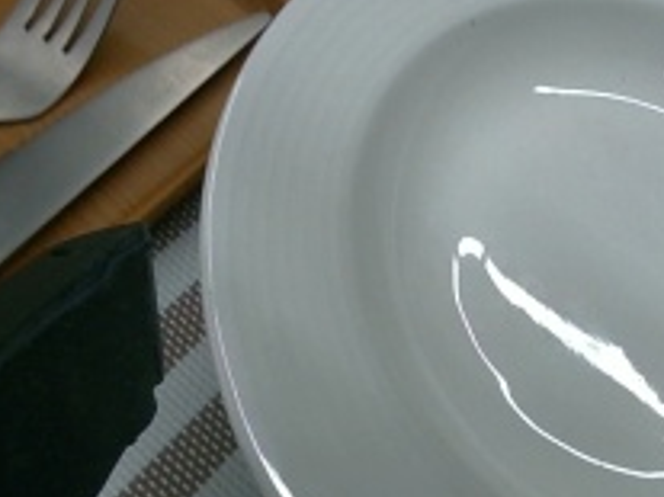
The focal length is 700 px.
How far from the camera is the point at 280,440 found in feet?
0.41

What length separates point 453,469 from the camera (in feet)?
0.44

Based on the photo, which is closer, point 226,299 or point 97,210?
point 226,299

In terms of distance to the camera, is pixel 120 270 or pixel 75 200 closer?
pixel 120 270

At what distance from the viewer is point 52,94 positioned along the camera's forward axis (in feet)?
0.59

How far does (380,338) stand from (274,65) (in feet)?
0.21

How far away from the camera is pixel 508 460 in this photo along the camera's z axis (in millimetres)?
148

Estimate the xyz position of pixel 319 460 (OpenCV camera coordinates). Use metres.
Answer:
(-0.002, 0.036, 0.124)

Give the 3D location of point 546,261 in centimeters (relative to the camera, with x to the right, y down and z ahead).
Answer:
(5.5, 0.3, 17.5)

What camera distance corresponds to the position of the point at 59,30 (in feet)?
0.61

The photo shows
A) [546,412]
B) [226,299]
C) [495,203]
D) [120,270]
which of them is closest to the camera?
[120,270]

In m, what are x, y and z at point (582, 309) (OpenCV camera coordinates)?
(0.062, 0.015, 0.168)

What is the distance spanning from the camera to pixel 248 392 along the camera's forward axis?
4.95 inches

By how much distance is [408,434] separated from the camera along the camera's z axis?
134 mm

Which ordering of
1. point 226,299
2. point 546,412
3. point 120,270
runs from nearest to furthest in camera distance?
point 120,270
point 226,299
point 546,412

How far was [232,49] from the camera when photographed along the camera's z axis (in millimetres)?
189

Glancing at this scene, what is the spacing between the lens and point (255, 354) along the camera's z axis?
130 millimetres

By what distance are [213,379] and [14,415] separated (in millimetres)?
97

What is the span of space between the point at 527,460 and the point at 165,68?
0.428 ft

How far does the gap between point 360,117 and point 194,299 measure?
0.187 feet

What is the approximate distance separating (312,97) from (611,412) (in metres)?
0.10

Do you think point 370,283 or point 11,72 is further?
point 11,72

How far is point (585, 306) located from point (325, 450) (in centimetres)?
8.0
